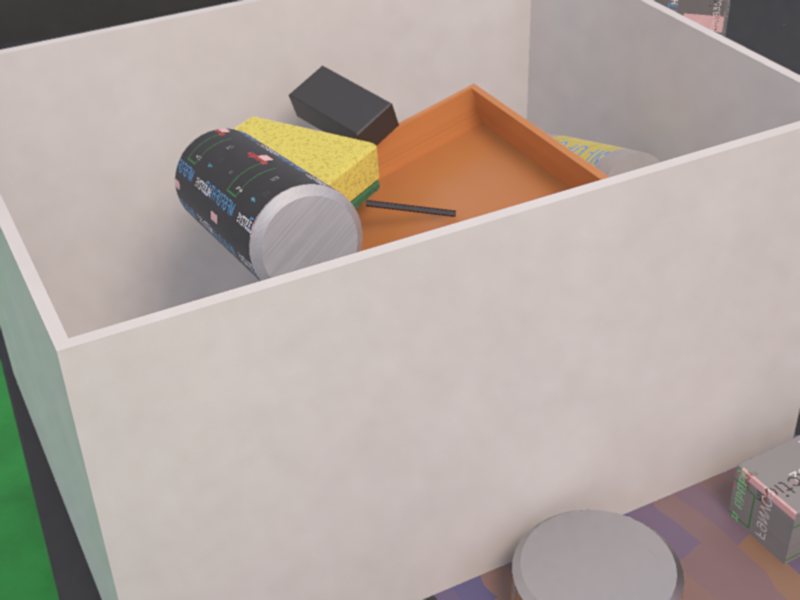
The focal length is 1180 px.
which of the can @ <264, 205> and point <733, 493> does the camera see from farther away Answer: point <733, 493>
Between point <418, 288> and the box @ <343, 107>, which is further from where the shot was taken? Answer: the box @ <343, 107>
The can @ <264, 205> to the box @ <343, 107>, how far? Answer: around 0.209 m
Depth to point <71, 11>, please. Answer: around 1.257 m
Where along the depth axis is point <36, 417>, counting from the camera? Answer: around 0.689 m
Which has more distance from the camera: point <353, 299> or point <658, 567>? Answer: point <658, 567>
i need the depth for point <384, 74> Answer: around 0.791 m
